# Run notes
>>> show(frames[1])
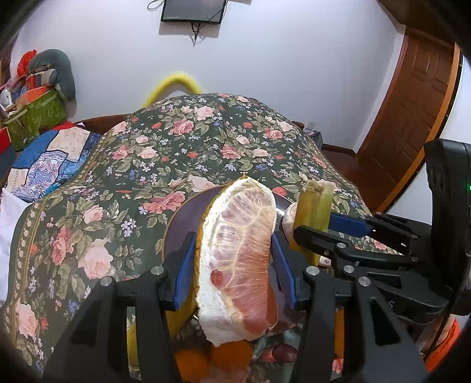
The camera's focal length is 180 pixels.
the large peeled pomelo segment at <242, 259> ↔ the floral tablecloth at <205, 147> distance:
0.328 m
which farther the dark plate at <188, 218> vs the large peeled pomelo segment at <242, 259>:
The dark plate
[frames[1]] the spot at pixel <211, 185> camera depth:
0.310 m
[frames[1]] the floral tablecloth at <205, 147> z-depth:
0.391 m
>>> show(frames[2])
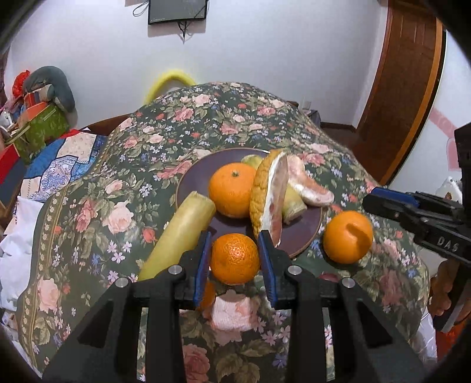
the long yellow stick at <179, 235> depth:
0.150 m
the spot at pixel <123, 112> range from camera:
1.160 m
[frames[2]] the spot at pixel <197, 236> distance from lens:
0.158 m
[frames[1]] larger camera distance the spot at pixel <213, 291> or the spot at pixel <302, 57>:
The spot at pixel <302, 57>
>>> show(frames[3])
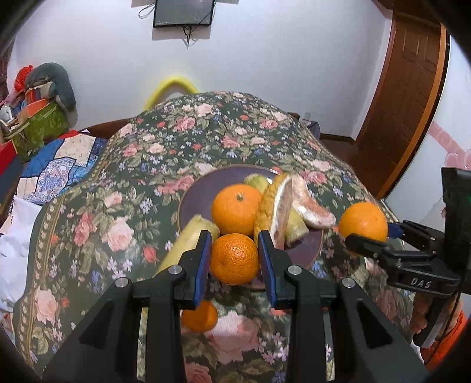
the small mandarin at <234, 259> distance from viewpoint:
0.116 m
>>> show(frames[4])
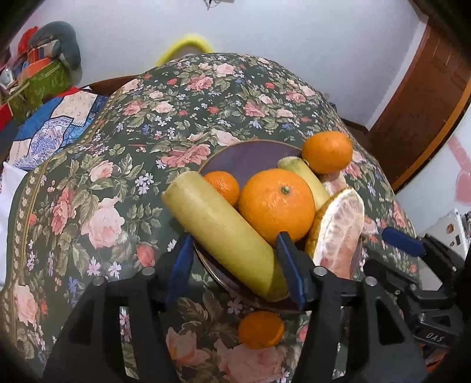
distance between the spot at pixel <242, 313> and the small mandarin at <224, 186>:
0.106 m
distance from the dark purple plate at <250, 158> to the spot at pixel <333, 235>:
0.125 m
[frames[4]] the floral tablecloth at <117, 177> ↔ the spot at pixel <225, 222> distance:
0.135 m
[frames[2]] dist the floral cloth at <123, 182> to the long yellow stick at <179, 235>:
0.163 m
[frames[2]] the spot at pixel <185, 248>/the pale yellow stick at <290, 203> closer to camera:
The spot at pixel <185, 248>
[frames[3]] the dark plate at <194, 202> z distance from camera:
0.237 m
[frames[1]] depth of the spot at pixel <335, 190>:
0.340 m
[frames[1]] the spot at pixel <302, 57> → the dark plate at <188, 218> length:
1.547 m
